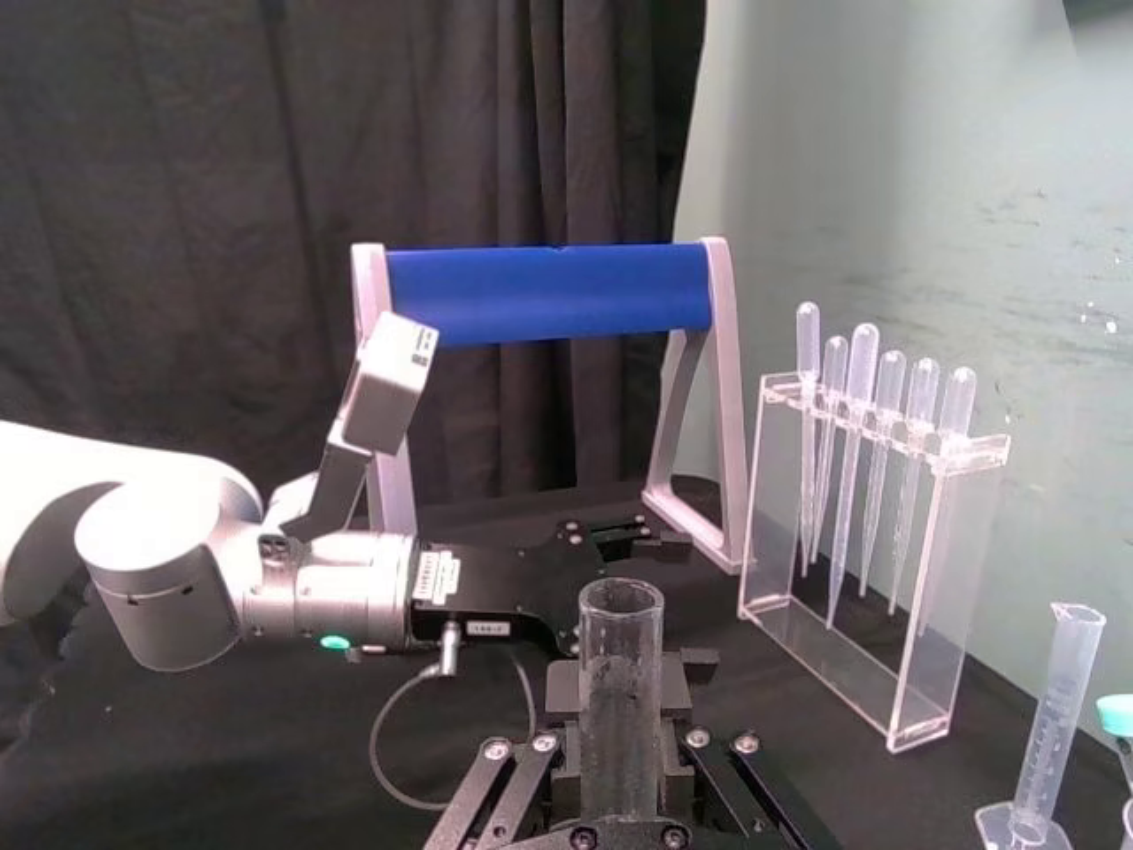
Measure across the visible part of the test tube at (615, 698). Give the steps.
Actual span: about 1.6 cm
Opposite edges: (581, 698), (659, 698)
Apparent span = 659 - 581 = 78 px
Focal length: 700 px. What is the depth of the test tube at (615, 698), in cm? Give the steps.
Depth = focal length * actual span / apparent span = 700 * 1.6 / 78 = 14.4 cm
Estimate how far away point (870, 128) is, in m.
0.87
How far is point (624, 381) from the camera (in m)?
0.90
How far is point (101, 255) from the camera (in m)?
1.00
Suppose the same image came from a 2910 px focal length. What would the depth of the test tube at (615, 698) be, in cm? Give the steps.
Depth = focal length * actual span / apparent span = 2910 * 1.6 / 78 = 59.7 cm
